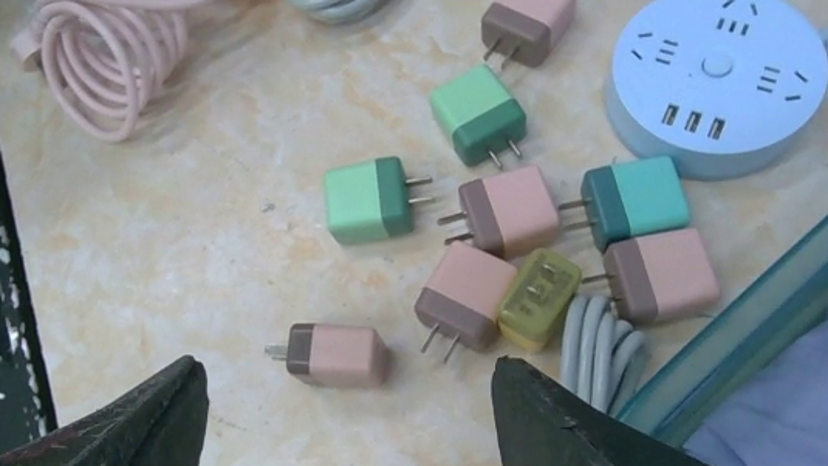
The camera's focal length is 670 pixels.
<question>Planning a pinch grasp: is the teal plug at (633, 197) narrower than the 6 centimetres finger gap? True or false?</question>
<answer>True.</answer>
<question>Planning a pinch grasp: is the green plug at (479, 112) narrower than the 10 centimetres finger gap? True or false?</question>
<answer>True.</answer>
<question>Please compute the straight-line distance between the green plug at (479, 112) and the yellow plug at (547, 282).</question>
<answer>11.3 centimetres.</answer>
